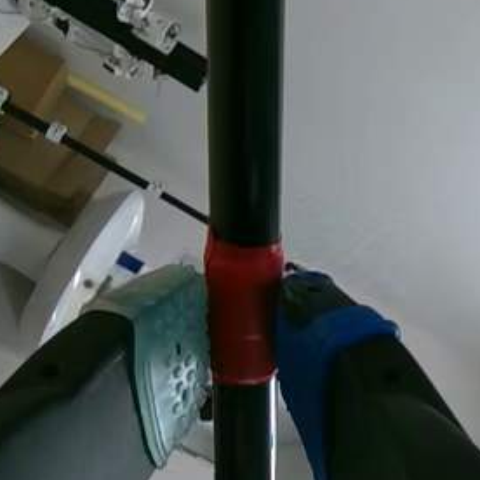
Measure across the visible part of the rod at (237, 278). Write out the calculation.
True span ≈ 1.2 cm
Endpoints: (207, 278), (279, 278)
Apparent span = 279 - 207 = 72 px
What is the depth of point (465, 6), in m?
1.322
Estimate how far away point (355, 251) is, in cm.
233.7
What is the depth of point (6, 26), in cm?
180.2
